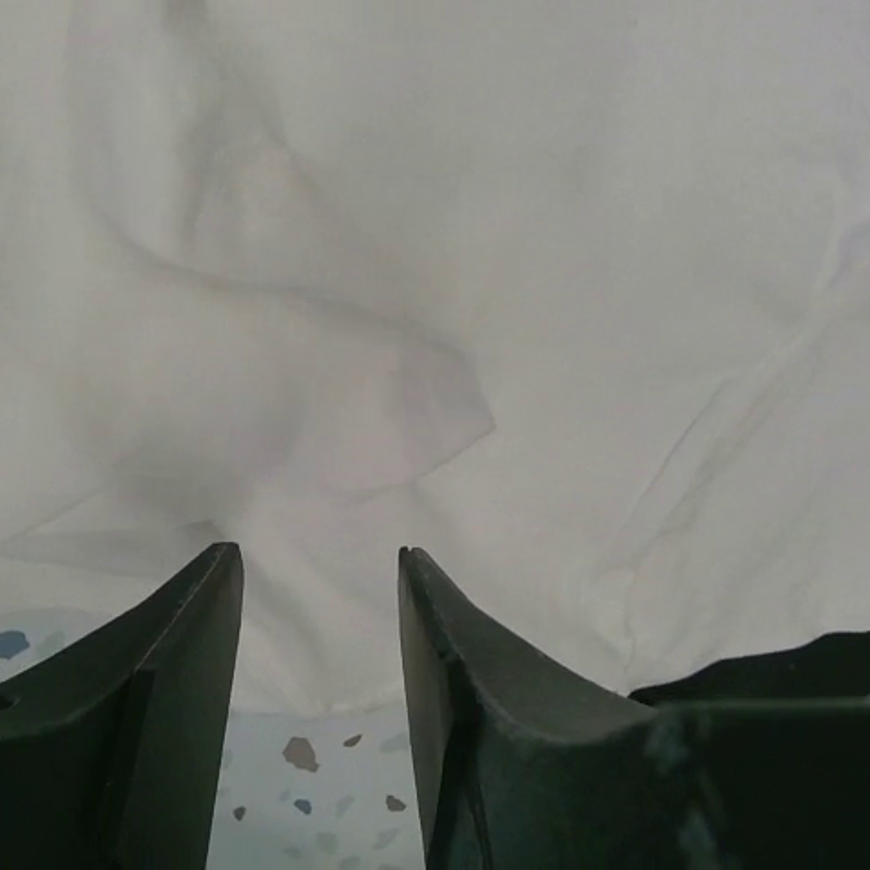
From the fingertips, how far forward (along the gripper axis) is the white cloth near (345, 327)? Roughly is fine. Along where the gripper points, the separation between its tips and the white cloth near (345, 327) is 9 centimeters.
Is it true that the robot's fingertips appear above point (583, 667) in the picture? Yes.
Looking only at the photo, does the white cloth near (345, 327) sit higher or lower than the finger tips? In the photo, the white cloth near (345, 327) appears higher than the finger tips.
